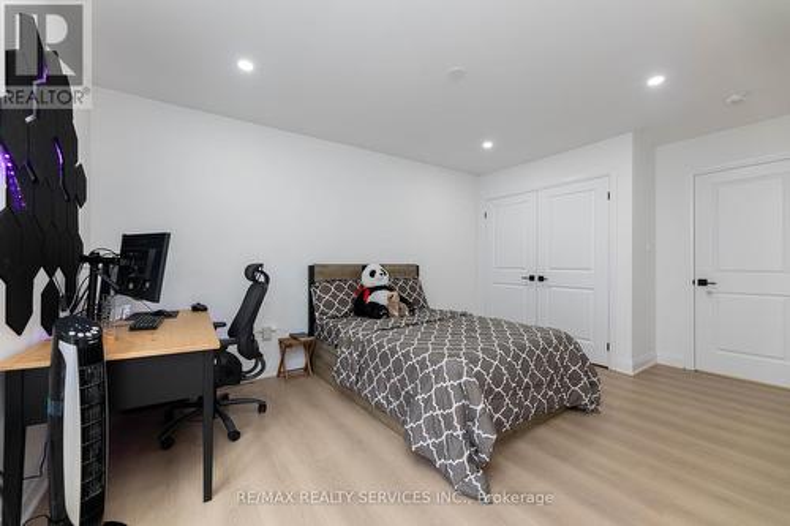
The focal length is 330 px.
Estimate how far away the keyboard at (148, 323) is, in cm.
187.9
